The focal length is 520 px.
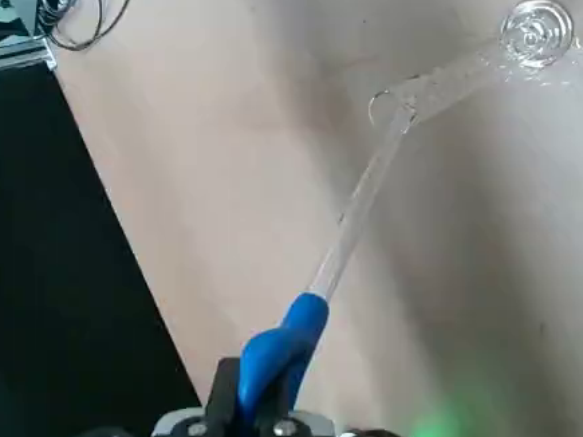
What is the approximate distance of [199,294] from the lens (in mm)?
1175

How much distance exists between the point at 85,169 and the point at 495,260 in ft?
3.462

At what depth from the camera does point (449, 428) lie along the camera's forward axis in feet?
2.462

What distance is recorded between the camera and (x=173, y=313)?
1.324 meters

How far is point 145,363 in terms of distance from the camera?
4.481 feet

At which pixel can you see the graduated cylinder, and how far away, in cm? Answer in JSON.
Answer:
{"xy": [457, 81], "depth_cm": 52.9}

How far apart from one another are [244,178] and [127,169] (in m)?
0.438

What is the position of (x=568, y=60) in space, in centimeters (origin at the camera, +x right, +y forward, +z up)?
(24.2, 44.9, 13.8)

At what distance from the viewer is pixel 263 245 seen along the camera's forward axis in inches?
35.73

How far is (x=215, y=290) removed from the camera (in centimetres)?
110.5

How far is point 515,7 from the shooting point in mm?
461

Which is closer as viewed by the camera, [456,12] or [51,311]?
[456,12]

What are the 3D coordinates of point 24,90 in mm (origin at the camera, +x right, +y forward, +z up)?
(-647, 1233, 310)

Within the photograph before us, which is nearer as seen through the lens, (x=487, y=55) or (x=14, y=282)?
(x=487, y=55)

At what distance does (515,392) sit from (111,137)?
95.6 centimetres

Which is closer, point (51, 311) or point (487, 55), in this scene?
point (487, 55)

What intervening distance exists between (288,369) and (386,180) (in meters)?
0.531

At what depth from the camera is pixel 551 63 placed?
1.509 ft
